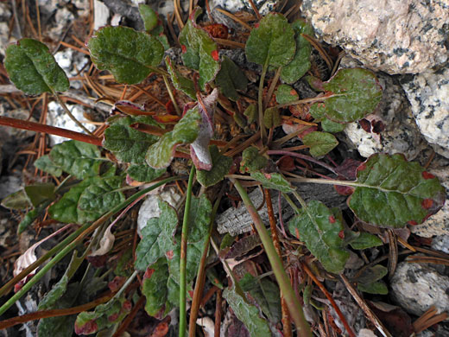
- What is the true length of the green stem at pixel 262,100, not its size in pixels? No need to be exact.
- Around 3 cm.
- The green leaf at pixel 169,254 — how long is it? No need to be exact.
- Around 5 cm.
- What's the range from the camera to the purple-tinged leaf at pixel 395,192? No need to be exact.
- Around 14 cm.
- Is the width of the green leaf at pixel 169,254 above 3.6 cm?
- No.
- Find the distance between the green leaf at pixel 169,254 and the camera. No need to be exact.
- Around 15 cm.
